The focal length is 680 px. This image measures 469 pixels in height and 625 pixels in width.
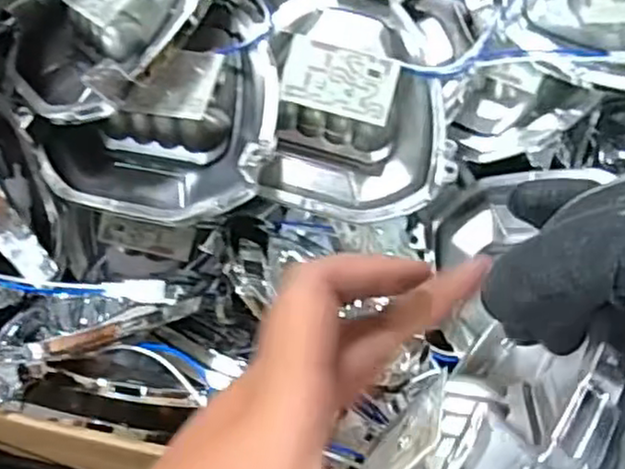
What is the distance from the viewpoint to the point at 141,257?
0.46 metres

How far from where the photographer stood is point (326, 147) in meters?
0.39

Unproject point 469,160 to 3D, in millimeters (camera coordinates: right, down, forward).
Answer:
(94, -44, 420)

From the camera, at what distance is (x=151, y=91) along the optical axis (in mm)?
358

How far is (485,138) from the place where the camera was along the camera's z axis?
42.0 centimetres

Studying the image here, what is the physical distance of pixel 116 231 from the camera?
0.43 meters

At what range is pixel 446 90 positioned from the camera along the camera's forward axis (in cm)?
40.1

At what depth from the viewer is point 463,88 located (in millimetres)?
403

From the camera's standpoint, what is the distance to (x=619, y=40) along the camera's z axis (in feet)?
1.31

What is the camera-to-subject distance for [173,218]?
0.34 m

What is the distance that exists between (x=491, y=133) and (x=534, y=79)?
0.04 meters

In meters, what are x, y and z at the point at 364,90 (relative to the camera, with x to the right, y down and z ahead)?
(0.027, -0.078, 0.375)

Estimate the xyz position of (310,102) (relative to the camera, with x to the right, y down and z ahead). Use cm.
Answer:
(-0.2, -7.1, 37.1)

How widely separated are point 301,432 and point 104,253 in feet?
1.00

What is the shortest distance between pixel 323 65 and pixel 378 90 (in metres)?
0.03
